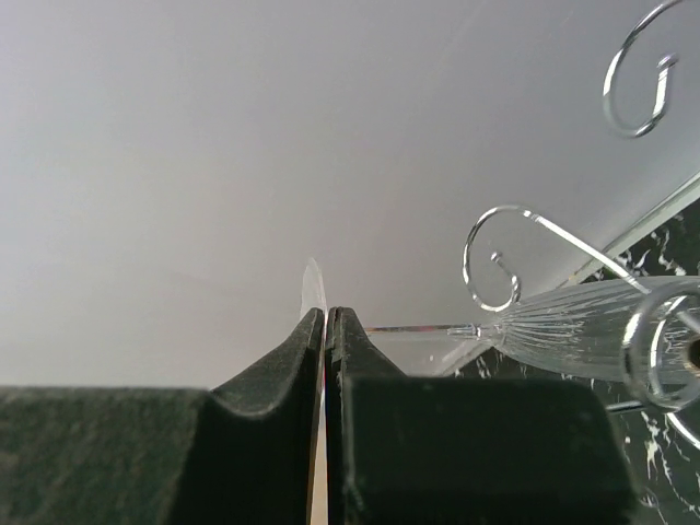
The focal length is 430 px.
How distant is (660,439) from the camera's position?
1.398ft

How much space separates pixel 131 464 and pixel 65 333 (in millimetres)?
831

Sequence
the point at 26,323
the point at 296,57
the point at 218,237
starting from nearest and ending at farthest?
the point at 296,57
the point at 218,237
the point at 26,323

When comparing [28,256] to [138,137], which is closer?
[138,137]

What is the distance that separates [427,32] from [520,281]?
0.364 metres

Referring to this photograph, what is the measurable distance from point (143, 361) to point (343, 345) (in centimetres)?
79.8

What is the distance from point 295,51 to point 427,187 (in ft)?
0.672

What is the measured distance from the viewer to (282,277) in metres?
0.614

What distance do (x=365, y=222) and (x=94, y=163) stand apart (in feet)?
1.019

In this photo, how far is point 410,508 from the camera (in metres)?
0.032

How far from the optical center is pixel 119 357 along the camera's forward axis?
30.61 inches

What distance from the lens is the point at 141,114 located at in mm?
421

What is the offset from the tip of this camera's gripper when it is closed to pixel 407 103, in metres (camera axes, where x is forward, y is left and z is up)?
(0.270, -0.063, 0.176)

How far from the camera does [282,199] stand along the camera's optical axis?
50.8 cm

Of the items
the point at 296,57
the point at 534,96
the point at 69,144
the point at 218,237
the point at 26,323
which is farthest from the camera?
the point at 26,323

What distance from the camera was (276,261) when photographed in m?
0.590

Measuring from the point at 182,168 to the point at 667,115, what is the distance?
507 millimetres

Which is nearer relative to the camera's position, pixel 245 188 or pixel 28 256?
pixel 245 188

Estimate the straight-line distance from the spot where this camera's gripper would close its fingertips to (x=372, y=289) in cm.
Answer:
48.7

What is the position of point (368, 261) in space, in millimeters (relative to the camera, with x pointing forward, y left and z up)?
(591, -24, 6)

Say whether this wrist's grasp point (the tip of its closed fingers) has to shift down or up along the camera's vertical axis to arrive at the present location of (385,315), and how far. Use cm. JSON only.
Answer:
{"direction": "down", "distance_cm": 6.1}

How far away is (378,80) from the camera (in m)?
0.402

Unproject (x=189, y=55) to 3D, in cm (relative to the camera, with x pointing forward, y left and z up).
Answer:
(38.1, 14.4, 18.8)

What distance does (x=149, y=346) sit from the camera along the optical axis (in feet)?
2.458

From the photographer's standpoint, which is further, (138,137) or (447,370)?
(447,370)

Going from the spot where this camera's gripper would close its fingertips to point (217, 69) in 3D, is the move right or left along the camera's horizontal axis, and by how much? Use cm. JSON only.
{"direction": "left", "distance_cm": 11.4}

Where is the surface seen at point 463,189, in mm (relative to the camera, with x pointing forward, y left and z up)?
(498, -130, 89)
